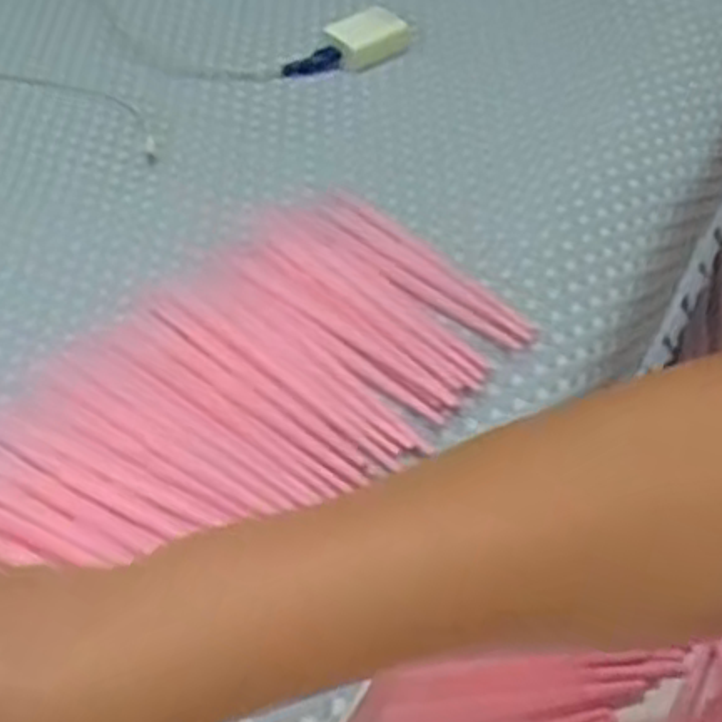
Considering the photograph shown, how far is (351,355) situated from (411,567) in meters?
0.306

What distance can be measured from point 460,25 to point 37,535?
56.0cm

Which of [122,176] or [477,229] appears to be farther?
[122,176]

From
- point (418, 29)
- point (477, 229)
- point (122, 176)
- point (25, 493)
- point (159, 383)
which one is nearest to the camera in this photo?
point (25, 493)

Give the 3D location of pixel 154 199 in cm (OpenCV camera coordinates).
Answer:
(-14.2, -11.1, 71.5)

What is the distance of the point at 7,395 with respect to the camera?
588 mm

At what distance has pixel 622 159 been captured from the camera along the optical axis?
73.1 cm

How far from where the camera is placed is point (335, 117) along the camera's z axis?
30.73 inches

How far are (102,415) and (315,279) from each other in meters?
0.156

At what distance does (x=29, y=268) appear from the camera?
67.9cm

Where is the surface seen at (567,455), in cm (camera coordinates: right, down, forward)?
(6.0, 2.7, 30.4)

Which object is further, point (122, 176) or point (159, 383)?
point (122, 176)

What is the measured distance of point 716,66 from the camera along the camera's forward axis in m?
0.820

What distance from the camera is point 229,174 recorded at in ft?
2.419

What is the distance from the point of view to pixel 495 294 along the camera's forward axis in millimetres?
632

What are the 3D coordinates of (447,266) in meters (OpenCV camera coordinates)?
(0.054, -0.059, 0.650)

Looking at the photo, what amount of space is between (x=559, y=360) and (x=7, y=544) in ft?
1.048

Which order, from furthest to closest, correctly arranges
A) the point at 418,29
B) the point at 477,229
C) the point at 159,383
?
the point at 418,29, the point at 477,229, the point at 159,383

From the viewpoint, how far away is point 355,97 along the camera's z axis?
79.3 cm

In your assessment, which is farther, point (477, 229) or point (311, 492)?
point (477, 229)

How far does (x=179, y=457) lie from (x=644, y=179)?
38.7 cm

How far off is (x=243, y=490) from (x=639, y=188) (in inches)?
14.35

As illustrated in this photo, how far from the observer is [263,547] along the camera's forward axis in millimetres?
308
